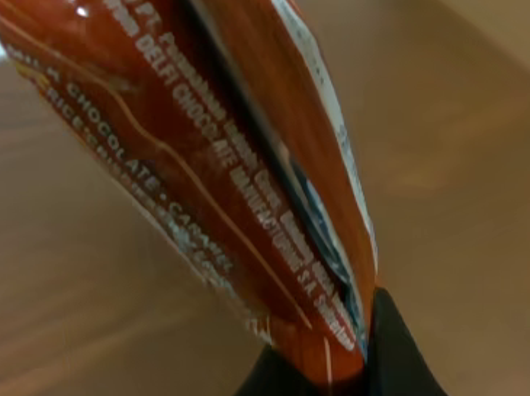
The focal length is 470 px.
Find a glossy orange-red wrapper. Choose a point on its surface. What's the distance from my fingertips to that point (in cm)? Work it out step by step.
Where the fingertips would meet: at (336, 336), depth ≈ 9.5 cm
Glossy orange-red wrapper: at (135, 5), depth ≈ 5.5 cm
Forward = object depth − fingertip depth = 5.5 − 9.5 = -4.0 cm
Right of the fingertips ≈ -2.3 cm
Down from the fingertips ≈ -5.3 cm
Total distance = √(forward² + right² + down²) = √((-4.0)² + (-2.3)² + (-5.3)²) = 7.0 cm
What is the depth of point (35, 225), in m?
0.376
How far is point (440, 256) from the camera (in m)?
0.403
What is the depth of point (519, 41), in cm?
59.0
